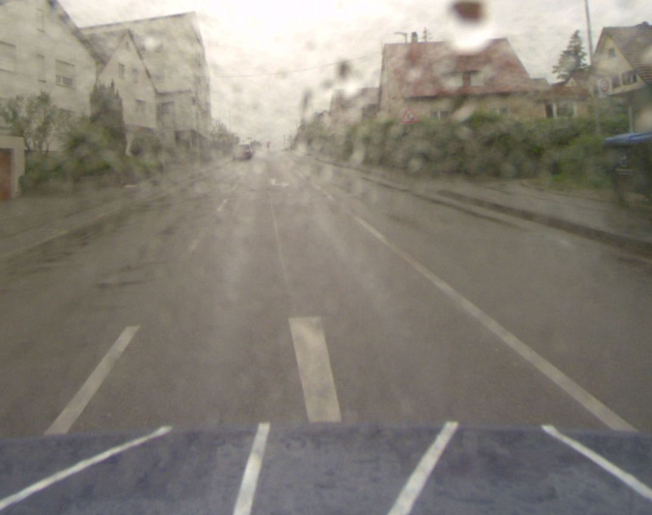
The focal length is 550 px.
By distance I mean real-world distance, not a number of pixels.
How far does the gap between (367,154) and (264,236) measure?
24455 mm

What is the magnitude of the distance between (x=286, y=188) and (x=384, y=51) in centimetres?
3112

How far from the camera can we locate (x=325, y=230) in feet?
35.0

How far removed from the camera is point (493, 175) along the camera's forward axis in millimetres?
22354

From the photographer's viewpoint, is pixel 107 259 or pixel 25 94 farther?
pixel 25 94

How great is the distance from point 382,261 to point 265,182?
598 inches

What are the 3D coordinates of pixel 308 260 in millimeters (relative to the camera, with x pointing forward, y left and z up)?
(8055, 309, -8)

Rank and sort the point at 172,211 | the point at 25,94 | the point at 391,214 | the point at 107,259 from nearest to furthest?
the point at 107,259, the point at 391,214, the point at 172,211, the point at 25,94

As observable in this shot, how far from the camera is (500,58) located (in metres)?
45.1

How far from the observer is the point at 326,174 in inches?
1091

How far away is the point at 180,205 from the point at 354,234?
26.8ft

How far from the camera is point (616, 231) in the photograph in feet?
30.4

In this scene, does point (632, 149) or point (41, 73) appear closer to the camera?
point (632, 149)

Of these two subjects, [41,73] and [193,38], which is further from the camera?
[193,38]

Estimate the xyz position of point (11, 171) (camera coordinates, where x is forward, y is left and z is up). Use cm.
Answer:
(2173, 1330, 351)

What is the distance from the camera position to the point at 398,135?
2527 centimetres

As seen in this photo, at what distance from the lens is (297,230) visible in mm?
10704

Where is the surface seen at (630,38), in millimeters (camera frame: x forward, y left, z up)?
(47079, -25341, 18600)

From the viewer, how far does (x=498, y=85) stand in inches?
1701

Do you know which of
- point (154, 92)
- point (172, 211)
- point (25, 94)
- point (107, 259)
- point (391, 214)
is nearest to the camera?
point (107, 259)

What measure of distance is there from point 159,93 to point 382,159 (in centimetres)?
2858

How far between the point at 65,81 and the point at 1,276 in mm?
25634

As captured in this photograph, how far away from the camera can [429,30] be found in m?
47.5
